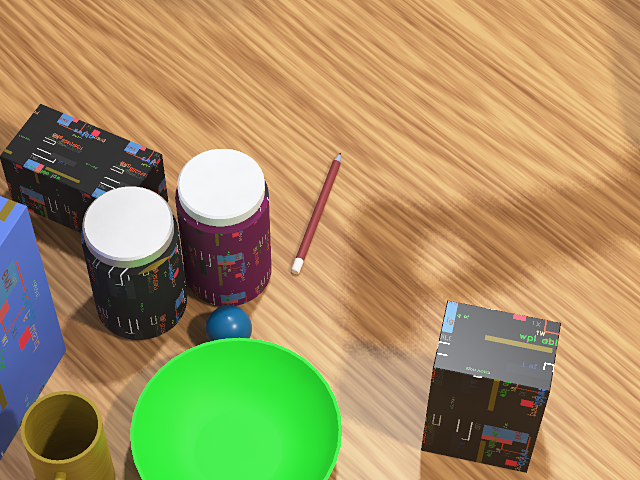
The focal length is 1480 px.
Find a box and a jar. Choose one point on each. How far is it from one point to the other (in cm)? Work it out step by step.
Box: at (74, 166), depth ~ 139.2 cm
Jar: at (224, 227), depth ~ 128.9 cm
Offset across the image ~ 15.8 cm
Depth offset = 139.2 - 128.9 = 10.3 cm
Total distance = sqrt(offset across the image**2 + depth offset**2) = sqrt(15.8**2 + 10.3**2) = 18.9 cm
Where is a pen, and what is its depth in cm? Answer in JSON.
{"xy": [316, 215], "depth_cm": 144.7}
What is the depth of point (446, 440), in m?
1.289
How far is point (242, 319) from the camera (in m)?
1.346
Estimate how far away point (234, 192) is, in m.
1.291
